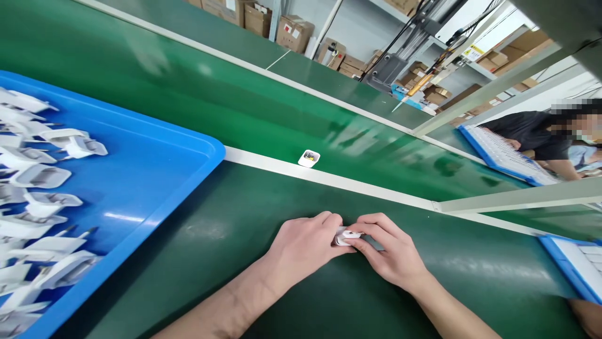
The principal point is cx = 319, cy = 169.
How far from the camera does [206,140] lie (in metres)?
0.25

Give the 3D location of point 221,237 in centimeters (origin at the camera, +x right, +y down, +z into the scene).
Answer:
(-14.1, 13.1, 22.1)

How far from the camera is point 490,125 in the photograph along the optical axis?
1.23 meters

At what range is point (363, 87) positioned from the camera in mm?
913

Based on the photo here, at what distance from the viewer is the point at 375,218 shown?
0.24m

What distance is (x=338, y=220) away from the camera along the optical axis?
23.0cm

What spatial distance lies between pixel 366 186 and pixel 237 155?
11.88 inches

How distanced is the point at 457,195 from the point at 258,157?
201.9 centimetres

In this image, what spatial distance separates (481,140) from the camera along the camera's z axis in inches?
35.51

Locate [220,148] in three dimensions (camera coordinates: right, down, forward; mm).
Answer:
(-164, -46, 256)

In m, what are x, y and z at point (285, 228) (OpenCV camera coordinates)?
(-0.049, 0.119, 0.228)

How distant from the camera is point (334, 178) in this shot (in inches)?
14.01

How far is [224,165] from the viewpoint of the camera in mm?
286

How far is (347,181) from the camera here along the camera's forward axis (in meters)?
0.37
